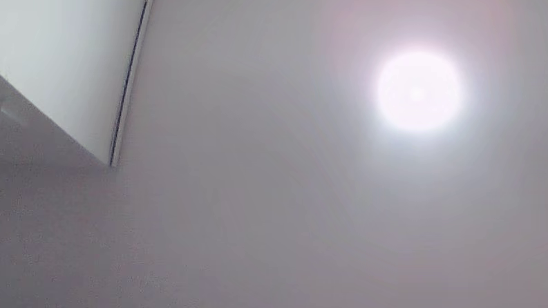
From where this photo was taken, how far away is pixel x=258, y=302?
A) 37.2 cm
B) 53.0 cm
B) 53.0 cm
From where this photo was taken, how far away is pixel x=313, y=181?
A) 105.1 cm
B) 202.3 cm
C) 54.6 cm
C) 54.6 cm
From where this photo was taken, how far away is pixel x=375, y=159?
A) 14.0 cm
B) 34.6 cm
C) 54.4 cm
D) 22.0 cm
C) 54.4 cm
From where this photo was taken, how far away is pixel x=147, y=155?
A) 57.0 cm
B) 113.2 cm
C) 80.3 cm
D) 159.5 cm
A) 57.0 cm
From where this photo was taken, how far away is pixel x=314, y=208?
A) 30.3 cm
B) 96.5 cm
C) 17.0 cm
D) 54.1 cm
D) 54.1 cm
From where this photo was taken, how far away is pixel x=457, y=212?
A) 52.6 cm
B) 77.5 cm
A) 52.6 cm
